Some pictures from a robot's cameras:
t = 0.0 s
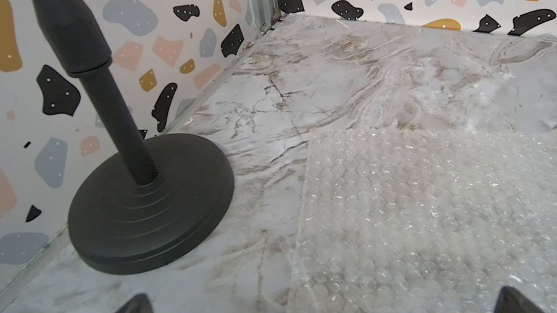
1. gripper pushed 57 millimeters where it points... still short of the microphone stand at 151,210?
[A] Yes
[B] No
[A]
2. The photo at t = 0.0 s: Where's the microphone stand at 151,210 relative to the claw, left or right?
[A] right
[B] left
[B]
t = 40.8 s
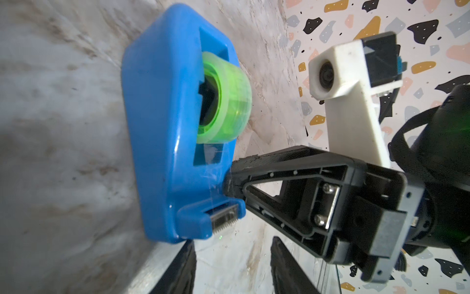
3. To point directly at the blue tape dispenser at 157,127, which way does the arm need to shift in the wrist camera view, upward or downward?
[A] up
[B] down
[A]
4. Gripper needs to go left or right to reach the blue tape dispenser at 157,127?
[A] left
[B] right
[A]
